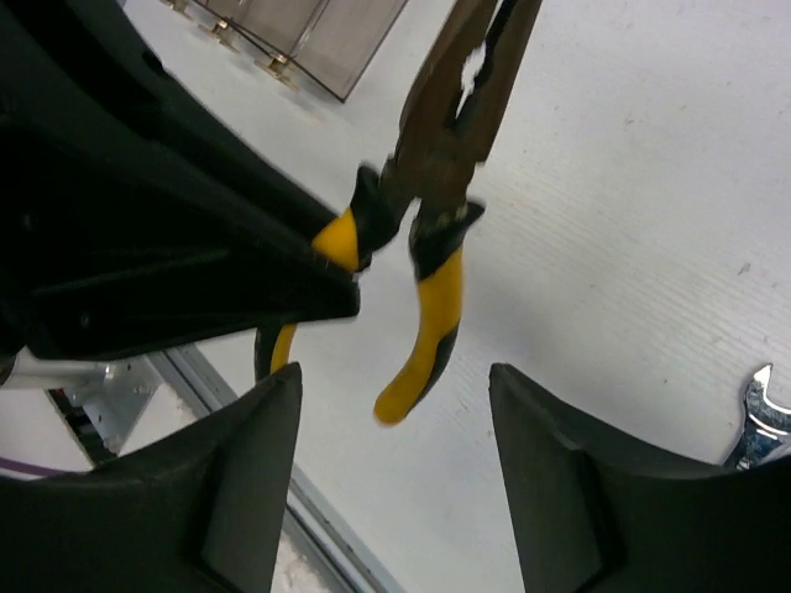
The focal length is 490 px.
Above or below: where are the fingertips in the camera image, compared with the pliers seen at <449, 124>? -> Below
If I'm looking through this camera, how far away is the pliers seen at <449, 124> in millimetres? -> 109 mm
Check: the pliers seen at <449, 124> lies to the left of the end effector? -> No
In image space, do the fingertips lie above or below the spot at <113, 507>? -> Above
